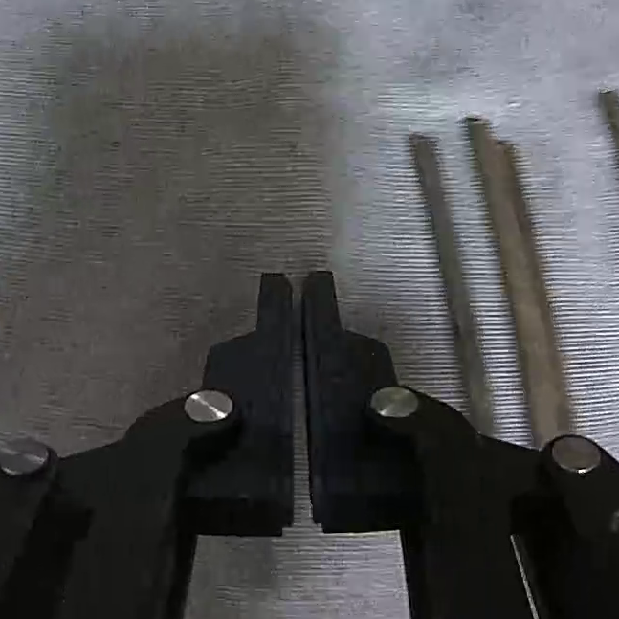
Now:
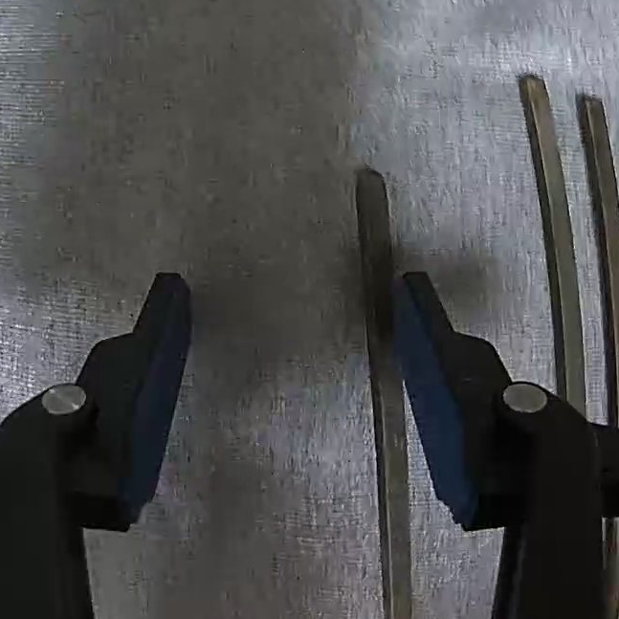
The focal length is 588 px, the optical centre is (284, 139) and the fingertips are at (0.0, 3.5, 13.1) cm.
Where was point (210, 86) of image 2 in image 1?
[145, 134]
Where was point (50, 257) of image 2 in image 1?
out of view
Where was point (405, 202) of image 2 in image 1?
[342, 243]
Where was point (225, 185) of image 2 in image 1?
[165, 219]
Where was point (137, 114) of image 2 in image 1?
[77, 152]
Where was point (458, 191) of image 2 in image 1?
[391, 233]
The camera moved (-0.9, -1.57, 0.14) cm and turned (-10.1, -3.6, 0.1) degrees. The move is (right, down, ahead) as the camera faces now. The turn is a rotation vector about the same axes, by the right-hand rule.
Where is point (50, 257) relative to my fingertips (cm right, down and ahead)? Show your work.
Same point in image 1: out of view, so can't triangulate
Estimated depth ≈ 13.9 cm
Right of the camera ≈ -6.0 cm
Down from the camera ≈ 3.0 cm
From the fingertips = (right, down, depth) − fingertips = (-6.0, 3.0, 13.9) − (0.0, 3.5, 13.1) = (-6.0, -0.5, 0.8) cm
If I closed now, would that point be between the fingertips? no
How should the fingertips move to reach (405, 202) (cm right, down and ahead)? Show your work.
Same point in image 1: (342, 243)
Lens distortion: small
Corrected for the turn = (342, 243) rotated by (10.1, 3.6, -0.1) degrees = (379, 139)
Disparity in y = 139 − 202 = -63 px
Pixels from centre = 139 − 139 = 0 px
Depth = (focal length × move down − pixels from centre × move ahead) ÷ disparity = (588 × (-1.57) − 0 × 0.14) ÷ (-63) = (-923.16 − 0) ÷ (-63) = -923.16 ÷ (-63) = 14.7 cm
Right of the camera = (x − centre x) × depth ÷ focal length = (405 − 284) × 14.7 ÷ 588 = 3.0 cm
Down from the camera = (y − centre y) × depth ÷ focal length = (202 − 139) × 14.7 ÷ 588 = 1.6 cm
From the fingertips = (right, down, depth) − fingertips = (3.0, 1.6, 14.7) − (0.0, 3.5, 13.1) = (3.0, -1.9, 1.6) cm
If I closed now, would that point be between the fingertips? no
